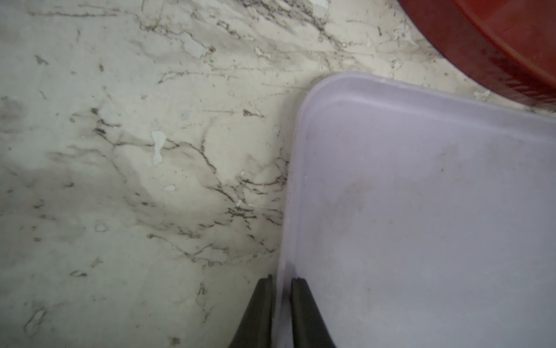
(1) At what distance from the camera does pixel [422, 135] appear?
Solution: 11.5 cm
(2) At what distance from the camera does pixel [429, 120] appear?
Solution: 11.8 cm
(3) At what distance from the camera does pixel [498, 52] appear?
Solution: 10.8 cm
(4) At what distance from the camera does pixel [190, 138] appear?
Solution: 10.0 cm
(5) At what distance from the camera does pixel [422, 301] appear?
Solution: 10.3 cm
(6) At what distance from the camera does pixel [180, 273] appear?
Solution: 9.3 cm
